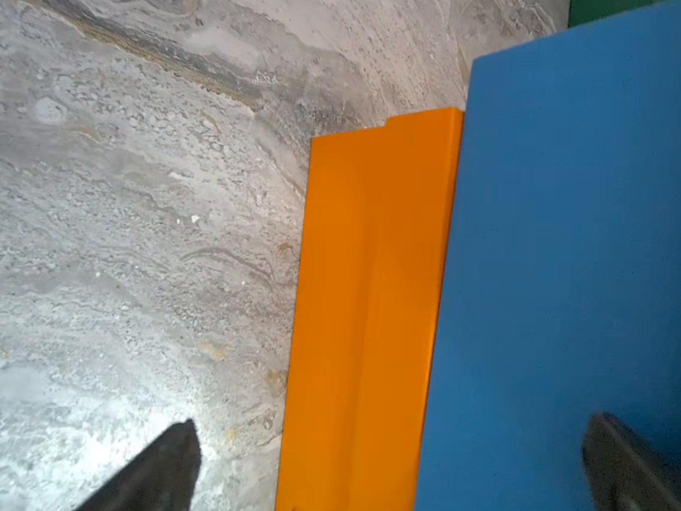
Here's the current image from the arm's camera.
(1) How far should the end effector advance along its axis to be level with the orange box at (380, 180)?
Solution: approximately 4.0in
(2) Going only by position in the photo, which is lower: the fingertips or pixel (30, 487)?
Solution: pixel (30, 487)
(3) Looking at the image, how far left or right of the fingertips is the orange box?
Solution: 0.2in left
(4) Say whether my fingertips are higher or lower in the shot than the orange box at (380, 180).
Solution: lower
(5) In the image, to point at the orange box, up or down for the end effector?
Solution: up
